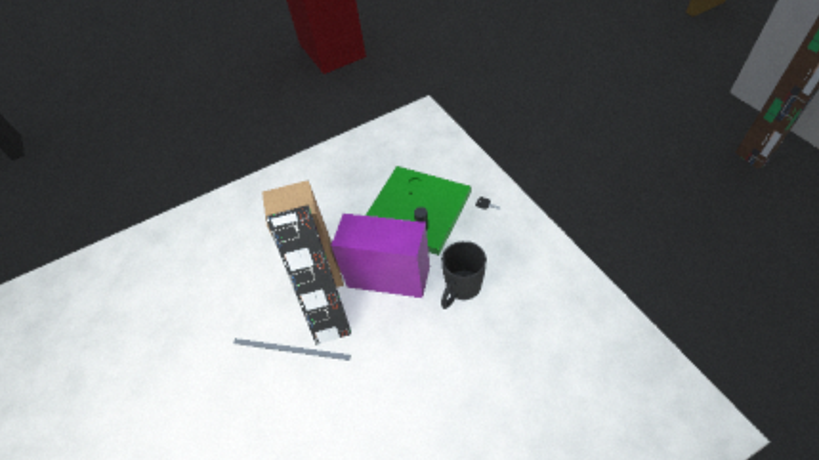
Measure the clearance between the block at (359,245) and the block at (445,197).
2.8 centimeters
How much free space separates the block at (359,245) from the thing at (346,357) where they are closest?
12.6 centimeters
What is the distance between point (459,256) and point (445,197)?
16.0 centimeters
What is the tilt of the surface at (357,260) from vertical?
0 deg
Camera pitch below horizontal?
52 deg
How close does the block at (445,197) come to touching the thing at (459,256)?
4.5 centimeters
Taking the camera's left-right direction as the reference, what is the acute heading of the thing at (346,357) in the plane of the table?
11 deg
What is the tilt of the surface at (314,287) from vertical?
23 deg
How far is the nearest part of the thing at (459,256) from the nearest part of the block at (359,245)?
3.0 centimeters
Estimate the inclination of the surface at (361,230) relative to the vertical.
90 deg
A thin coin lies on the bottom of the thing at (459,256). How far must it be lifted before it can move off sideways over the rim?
7.8 centimeters
